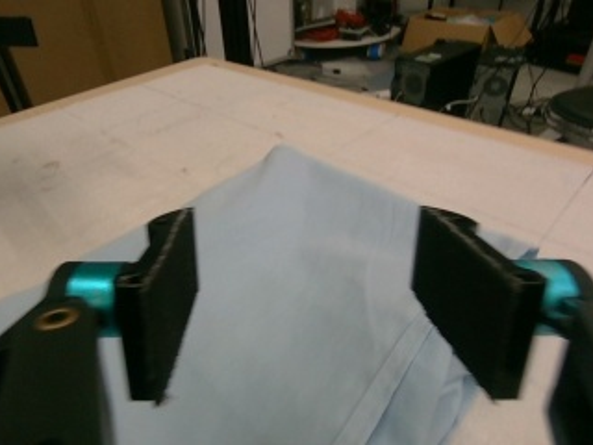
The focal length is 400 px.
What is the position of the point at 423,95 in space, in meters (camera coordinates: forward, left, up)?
(1.671, -0.510, 0.515)

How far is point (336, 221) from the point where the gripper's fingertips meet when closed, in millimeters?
213

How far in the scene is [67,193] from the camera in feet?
1.214

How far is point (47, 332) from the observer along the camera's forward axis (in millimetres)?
58

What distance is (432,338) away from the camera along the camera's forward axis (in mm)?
232

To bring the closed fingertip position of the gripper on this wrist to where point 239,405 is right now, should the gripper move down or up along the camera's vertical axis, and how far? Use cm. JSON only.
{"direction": "down", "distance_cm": 8.4}

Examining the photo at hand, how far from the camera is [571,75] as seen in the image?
2.473m

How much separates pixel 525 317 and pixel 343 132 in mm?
411

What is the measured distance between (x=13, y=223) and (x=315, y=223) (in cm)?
26.4

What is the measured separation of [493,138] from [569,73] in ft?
8.600

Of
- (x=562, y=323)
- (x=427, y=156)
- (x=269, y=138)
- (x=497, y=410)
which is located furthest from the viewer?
(x=269, y=138)

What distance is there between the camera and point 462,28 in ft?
7.756

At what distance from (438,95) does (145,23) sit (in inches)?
54.21

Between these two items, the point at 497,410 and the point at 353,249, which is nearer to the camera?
the point at 497,410

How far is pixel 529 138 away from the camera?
0.437 m

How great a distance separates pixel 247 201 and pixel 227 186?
3.3 cm

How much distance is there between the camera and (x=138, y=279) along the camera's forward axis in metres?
0.070

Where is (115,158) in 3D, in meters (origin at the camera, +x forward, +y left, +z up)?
(0.425, 0.198, 0.070)

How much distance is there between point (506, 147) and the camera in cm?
42.2

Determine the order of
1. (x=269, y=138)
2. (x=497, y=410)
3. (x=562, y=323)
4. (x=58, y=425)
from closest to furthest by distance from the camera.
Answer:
(x=58, y=425) → (x=562, y=323) → (x=497, y=410) → (x=269, y=138)

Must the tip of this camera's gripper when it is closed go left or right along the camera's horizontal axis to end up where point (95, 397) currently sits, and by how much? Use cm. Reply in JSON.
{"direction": "left", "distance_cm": 2.5}

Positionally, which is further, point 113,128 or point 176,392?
point 113,128

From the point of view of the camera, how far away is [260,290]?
0.853ft

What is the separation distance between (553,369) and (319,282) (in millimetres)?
134

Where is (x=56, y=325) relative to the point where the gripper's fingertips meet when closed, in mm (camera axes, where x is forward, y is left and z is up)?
(-52, 38, -10)

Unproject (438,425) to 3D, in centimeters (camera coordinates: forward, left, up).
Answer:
(19.4, -6.6, -9.6)

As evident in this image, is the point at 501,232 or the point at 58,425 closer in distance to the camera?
the point at 58,425
